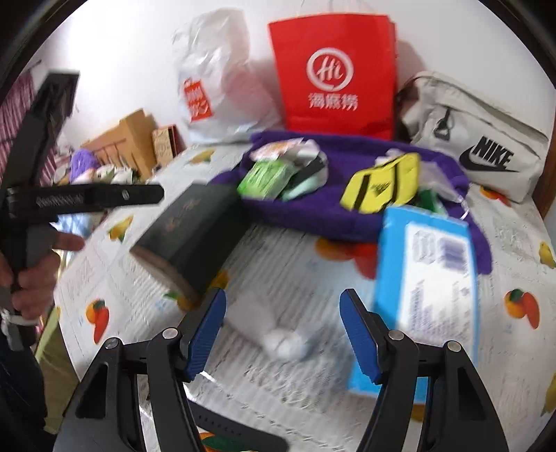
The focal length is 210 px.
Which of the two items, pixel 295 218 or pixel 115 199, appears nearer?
pixel 115 199

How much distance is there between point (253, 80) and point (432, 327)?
1.613ft

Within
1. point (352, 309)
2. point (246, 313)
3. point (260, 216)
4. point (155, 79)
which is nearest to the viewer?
point (352, 309)

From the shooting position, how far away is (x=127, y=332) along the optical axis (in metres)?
0.177

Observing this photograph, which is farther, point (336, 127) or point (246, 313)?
point (336, 127)

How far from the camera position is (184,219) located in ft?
0.647

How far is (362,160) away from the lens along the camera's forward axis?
33.3cm

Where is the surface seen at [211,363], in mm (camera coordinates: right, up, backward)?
(-63, -112, -157)

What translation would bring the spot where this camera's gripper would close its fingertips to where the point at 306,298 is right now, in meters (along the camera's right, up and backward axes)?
(0.021, -0.021, -0.063)

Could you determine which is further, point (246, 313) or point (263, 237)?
point (263, 237)

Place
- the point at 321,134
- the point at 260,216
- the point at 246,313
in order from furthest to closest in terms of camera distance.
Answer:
1. the point at 321,134
2. the point at 260,216
3. the point at 246,313

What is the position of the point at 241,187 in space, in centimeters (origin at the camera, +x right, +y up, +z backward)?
(-5.4, 6.4, -27.6)

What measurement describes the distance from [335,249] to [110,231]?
398 mm

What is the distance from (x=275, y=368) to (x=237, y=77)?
1.540ft

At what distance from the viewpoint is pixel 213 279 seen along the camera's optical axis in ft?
0.722

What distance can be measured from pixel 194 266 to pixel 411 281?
0.179 metres

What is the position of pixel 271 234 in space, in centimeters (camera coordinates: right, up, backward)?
(-1.3, 0.2, -25.2)

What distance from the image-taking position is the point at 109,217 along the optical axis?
0.351 metres

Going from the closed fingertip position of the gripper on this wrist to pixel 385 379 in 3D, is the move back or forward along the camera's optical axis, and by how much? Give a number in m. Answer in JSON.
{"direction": "back", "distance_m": 0.072}

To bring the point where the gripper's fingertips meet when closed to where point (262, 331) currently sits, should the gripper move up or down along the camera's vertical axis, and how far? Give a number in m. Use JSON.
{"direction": "down", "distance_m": 0.047}

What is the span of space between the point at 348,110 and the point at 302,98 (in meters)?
0.096

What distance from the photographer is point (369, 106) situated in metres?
0.310

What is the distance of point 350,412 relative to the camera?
0.115 metres

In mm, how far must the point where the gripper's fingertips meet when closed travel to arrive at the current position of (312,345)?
68

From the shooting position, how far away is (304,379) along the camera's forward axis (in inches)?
5.57

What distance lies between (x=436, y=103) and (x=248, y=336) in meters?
0.444

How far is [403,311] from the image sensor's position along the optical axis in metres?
0.112
